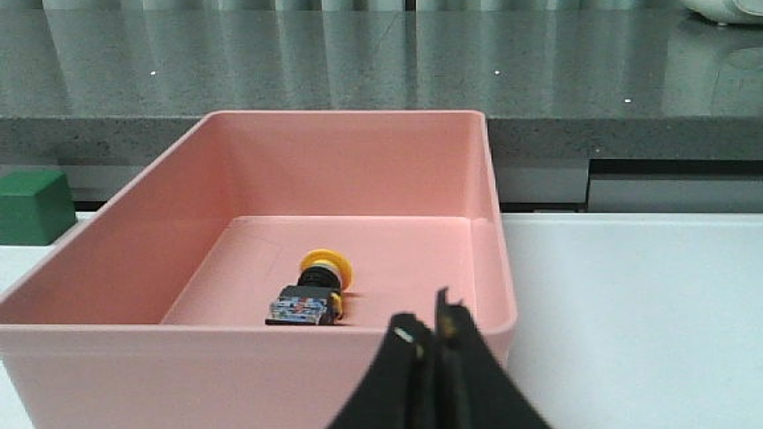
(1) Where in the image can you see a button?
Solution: x=314, y=291
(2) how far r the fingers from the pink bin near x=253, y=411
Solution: around 21.4 cm
